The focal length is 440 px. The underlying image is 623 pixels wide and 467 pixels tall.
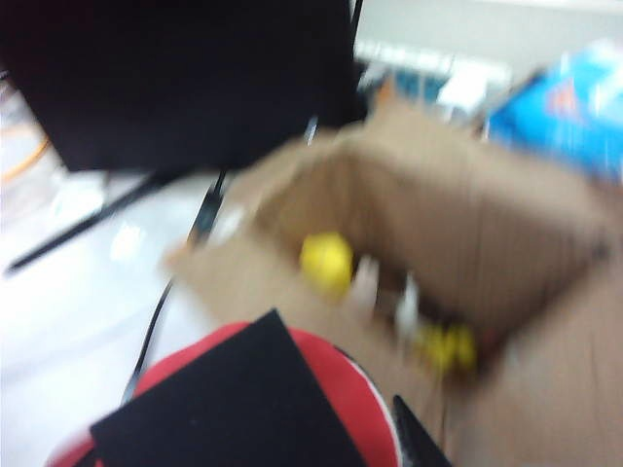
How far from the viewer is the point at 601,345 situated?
0.619ft

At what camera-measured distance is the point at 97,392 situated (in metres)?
0.374

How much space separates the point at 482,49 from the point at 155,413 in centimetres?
55.5

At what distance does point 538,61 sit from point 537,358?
390 millimetres

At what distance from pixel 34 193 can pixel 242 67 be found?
390 millimetres

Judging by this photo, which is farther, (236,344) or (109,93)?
(109,93)

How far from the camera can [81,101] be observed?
18.35 inches

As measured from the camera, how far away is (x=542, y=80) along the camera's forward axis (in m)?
0.337

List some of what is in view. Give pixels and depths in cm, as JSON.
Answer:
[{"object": "paper box", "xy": [438, 224], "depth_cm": 29.9}]

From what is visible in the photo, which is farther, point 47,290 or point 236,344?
point 47,290

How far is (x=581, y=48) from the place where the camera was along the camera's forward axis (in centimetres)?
42.9

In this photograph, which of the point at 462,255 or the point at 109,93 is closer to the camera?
the point at 462,255

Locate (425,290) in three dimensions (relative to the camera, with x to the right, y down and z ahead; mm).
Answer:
(86, 46, 350)

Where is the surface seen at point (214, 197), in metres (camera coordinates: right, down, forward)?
(-0.123, -0.041, 0.530)

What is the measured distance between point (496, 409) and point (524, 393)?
0.045ft

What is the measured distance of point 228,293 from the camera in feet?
0.841

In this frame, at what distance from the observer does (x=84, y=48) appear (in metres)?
0.422

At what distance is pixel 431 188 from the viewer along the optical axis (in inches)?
11.34
